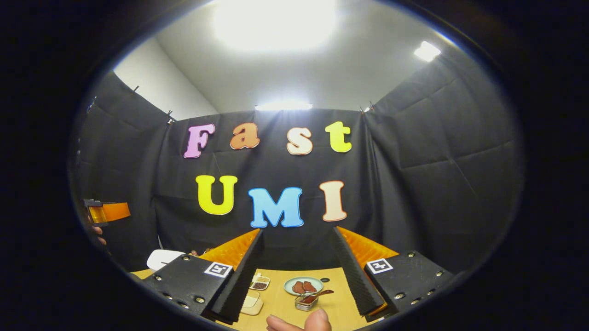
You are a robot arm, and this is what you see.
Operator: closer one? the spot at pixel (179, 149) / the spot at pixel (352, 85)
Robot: the spot at pixel (179, 149)
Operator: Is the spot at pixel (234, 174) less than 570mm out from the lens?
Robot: nope
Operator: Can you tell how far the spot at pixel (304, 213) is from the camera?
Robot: 887mm
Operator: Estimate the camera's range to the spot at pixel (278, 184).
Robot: 928mm
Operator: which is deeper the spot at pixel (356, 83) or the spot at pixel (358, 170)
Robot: the spot at pixel (356, 83)
